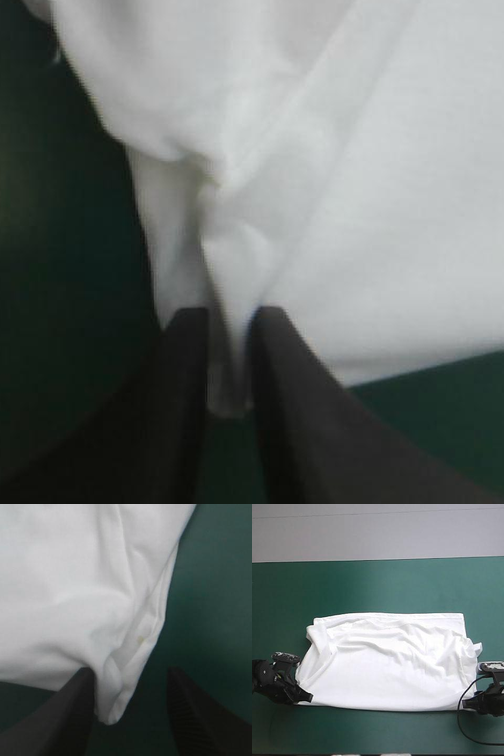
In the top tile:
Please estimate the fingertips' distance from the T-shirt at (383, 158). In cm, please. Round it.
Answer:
5 centimetres.
